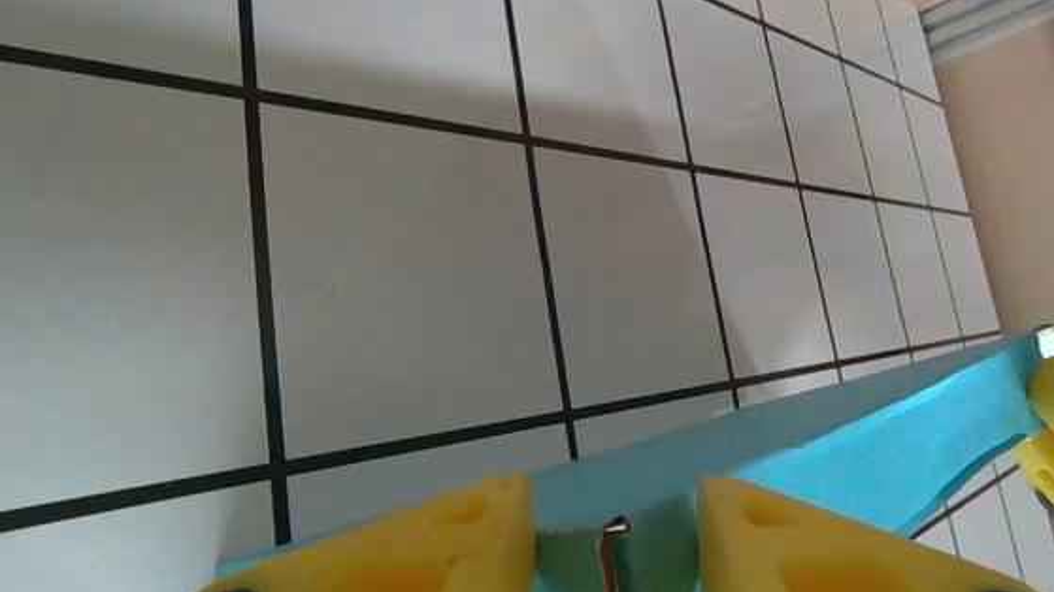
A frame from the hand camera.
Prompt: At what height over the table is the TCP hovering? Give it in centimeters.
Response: 12.3 cm

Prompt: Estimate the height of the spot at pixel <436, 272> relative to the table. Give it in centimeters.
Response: 0.0 cm

